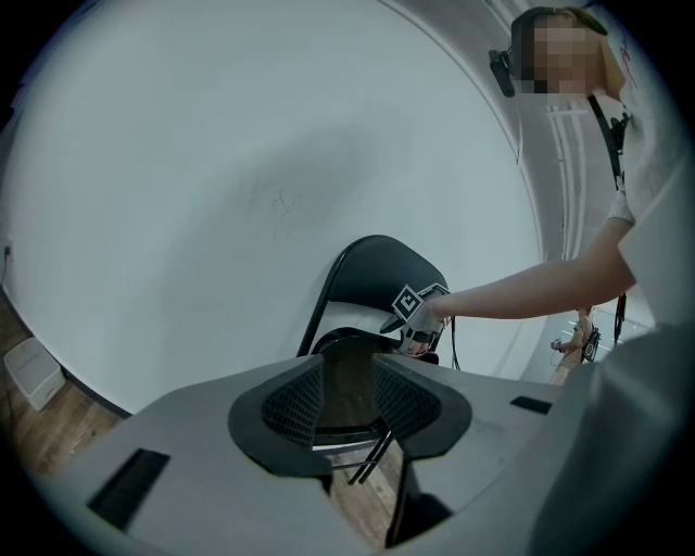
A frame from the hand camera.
> Any idea how far the point at (293, 182) is from the point at (301, 256), in mm? Digits only.
155
> Identify whichever of the point at (454, 178) and the point at (301, 256) lies farther from the camera.
point at (454, 178)
> Relative to the camera, is the point at (215, 217) nearer than the point at (426, 135)? Answer yes or no.
yes
> Is the point at (293, 182) more distant from the camera than 200 millimeters? Answer yes or no.
yes
> Guess how far the point at (305, 245) is from the lens. I need it in mm. Digits only.
338
> Depth of the point at (210, 363) from the viewer, in mm? Digits only.
300
> Can you estimate how far the point at (305, 245) is from the point at (454, 178), in mm? Digits only.
562
